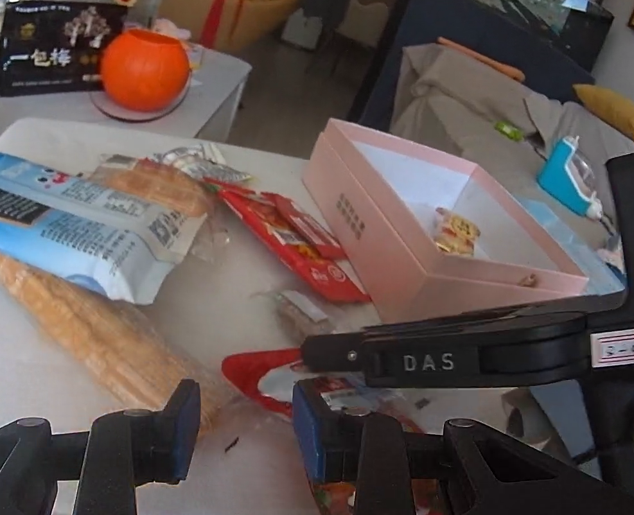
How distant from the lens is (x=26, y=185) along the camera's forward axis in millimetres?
219

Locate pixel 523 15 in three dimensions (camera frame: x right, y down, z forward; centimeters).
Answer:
(104.2, -116.5, 197.3)

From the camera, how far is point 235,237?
13.27 inches

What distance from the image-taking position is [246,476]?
0.630ft

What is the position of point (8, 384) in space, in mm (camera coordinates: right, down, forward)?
(-134, 56, 175)

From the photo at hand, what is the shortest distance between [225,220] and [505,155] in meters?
1.247

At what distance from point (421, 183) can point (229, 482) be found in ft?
1.277

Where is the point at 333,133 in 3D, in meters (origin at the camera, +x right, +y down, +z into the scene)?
(0.016, -0.108, 0.411)

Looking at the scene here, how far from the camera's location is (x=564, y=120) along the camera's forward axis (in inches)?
70.87

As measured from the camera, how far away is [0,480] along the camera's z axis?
2.34 inches

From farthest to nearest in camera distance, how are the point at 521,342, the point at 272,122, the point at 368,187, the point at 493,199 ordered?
1. the point at 272,122
2. the point at 493,199
3. the point at 368,187
4. the point at 521,342

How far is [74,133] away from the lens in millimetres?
374

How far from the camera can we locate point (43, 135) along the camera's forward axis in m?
0.353

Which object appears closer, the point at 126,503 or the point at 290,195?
the point at 126,503

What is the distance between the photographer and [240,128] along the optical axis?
197.6 cm

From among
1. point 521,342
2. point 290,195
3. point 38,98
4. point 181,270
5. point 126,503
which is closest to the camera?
point 126,503

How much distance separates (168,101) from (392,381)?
2.308 feet

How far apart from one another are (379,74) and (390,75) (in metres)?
0.051

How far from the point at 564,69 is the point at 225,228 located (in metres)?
2.150

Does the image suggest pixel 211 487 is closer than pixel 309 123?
Yes

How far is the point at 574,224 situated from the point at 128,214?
1.166 meters

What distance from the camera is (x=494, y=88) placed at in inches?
72.20

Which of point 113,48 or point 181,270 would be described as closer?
point 181,270
